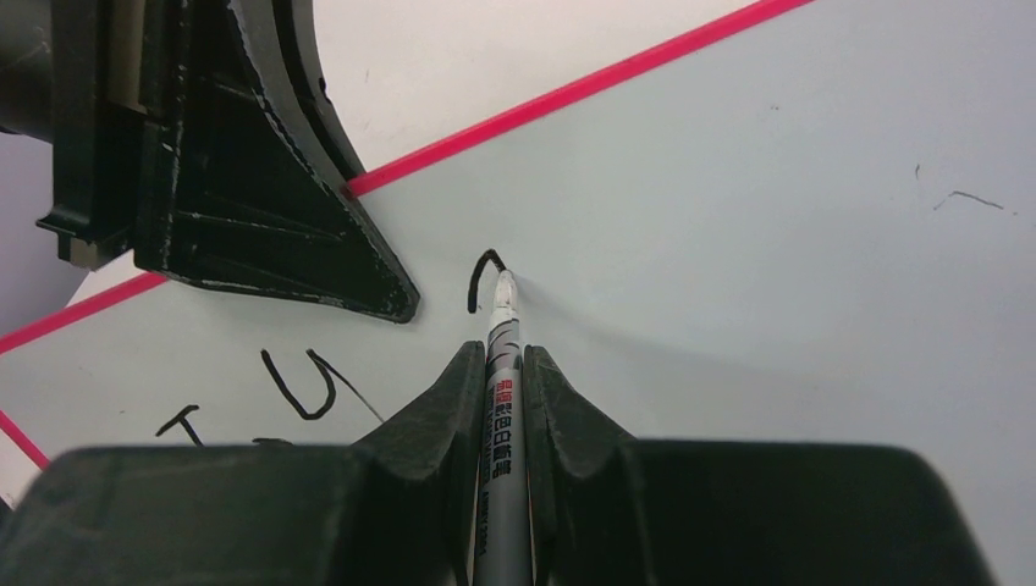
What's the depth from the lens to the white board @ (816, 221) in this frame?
19.2cm

